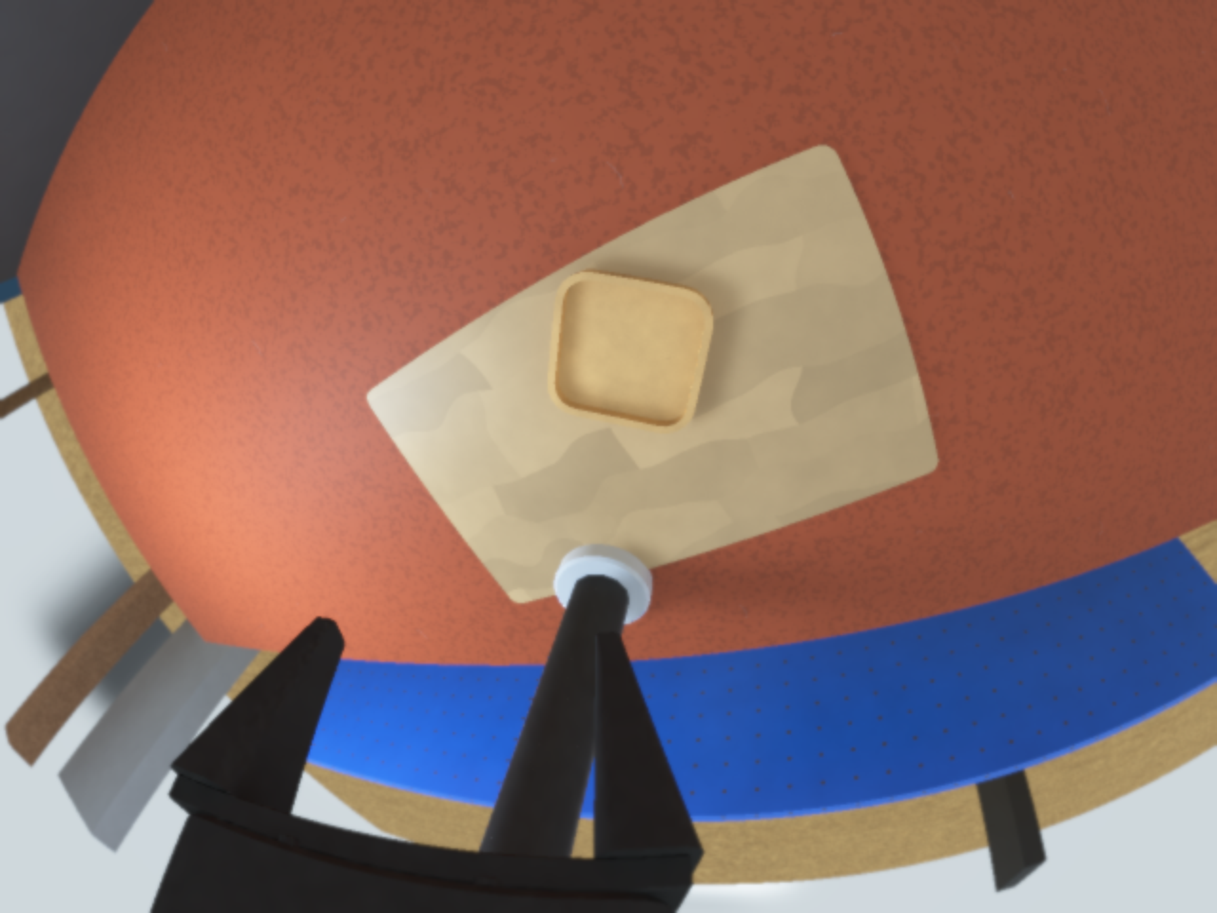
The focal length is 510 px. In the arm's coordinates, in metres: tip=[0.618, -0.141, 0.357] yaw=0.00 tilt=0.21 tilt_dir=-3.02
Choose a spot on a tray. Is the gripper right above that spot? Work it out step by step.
Tray: pixel (628, 350)
Going straight down, the gripper lands at: (634, 330)
Offset right in the image ≈ -0.003 m
Offset up in the image ≈ -0.015 m
Image right, in the arm's axes = (cos(yaw), sin(yaw)) = (cos(0.00), sin(0.00)) = (1.000, 0.000)
Image up, in the arm's axes = (-sin(yaw), cos(yaw)) = (0.000, 1.000)
Move = offset right * image right + offset up * image up = -0.003 * (1.000, 0.000) + (-0.015) * (0.000, 1.000) = (-0.003, -0.015) m
Goal = tip + move = (0.618, -0.141) + (-0.003, -0.015) = (0.615, -0.156) m
Distance to move = sqrt((-0.003)^2 + (-0.015)^2) = 0.015 m
Lined up (within 0.02 m)? 0.015 < 0.02, so yes
